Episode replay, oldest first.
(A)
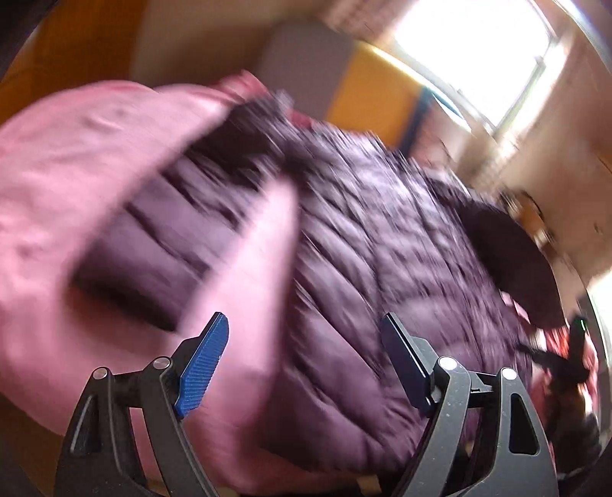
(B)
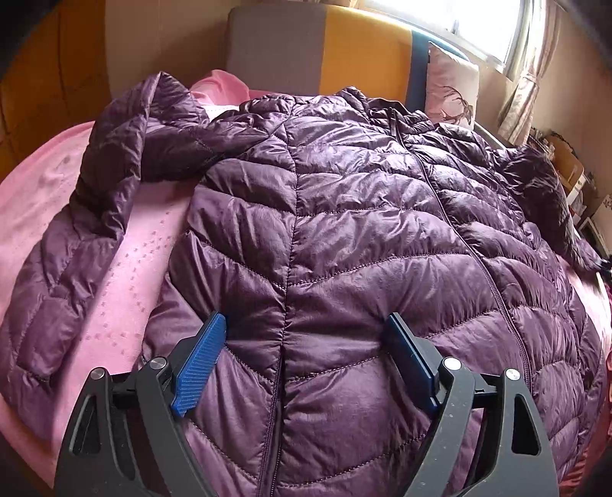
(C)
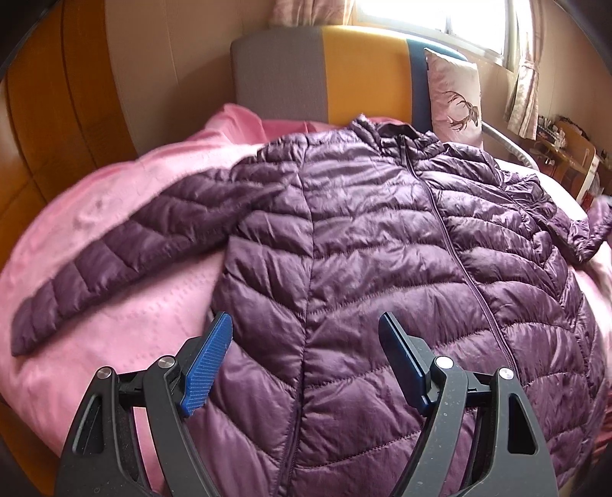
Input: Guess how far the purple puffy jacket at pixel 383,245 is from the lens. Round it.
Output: Roughly 19cm
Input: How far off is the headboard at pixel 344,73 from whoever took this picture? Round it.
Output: Roughly 73cm
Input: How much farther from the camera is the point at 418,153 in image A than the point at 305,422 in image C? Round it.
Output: 90cm
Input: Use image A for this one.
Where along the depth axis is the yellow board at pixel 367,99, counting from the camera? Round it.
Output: Roughly 88cm
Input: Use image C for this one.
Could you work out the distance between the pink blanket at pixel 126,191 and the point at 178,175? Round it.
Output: Roughly 12cm
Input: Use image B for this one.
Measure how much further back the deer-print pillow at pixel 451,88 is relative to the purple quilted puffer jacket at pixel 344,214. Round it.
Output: Roughly 48cm
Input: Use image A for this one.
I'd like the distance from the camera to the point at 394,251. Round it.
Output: Roughly 25cm
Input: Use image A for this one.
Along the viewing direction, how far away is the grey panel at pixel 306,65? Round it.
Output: Roughly 77cm
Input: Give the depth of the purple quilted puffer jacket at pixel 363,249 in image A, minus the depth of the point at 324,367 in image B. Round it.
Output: 13cm
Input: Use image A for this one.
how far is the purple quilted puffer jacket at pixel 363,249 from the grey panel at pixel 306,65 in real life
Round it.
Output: Roughly 96cm
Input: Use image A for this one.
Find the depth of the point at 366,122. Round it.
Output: Roughly 96cm
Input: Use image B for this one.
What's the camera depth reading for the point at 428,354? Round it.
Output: Roughly 8cm
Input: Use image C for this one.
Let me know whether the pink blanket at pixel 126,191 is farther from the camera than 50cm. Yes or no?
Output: No
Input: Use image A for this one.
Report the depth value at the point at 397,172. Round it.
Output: Roughly 44cm
